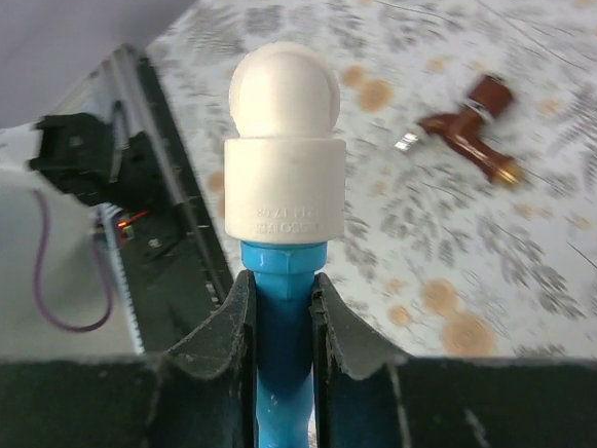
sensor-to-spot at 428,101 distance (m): 0.406
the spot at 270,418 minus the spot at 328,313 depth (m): 0.023
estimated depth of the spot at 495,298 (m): 0.327
